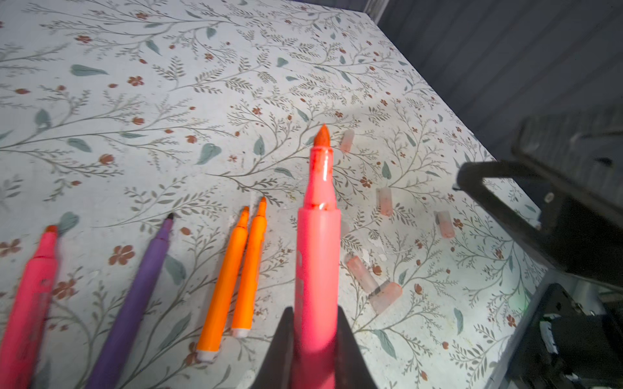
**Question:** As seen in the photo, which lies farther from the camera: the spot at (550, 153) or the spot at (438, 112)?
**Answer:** the spot at (438, 112)

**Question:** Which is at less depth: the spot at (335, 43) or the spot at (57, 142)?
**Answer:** the spot at (57, 142)

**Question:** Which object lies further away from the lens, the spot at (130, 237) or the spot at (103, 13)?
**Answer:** the spot at (103, 13)

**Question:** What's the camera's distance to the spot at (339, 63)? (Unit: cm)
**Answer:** ~44.8 cm

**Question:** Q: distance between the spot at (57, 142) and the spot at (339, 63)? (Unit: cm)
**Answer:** ~43.3 cm

